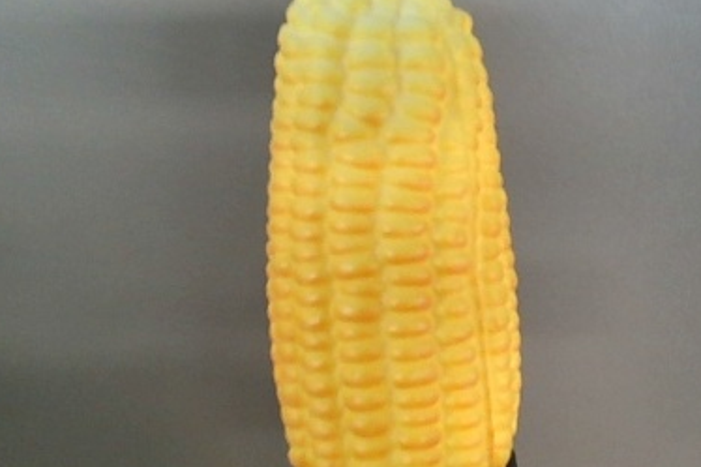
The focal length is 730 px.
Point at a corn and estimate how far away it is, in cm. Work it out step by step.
Location: (390, 256)
Opposite edges: (268, 254), (508, 238)
Span in pixels = √((508 − 268)² + (254 − 238)²) = 241 px
Real span ≈ 4.0 cm
Depth = focal length × real span ÷ span in pixels = 730 × 4.0 ÷ 241 = 12.1 cm
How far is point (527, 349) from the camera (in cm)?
27.4
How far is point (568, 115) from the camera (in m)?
0.245
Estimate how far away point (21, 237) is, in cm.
26.7
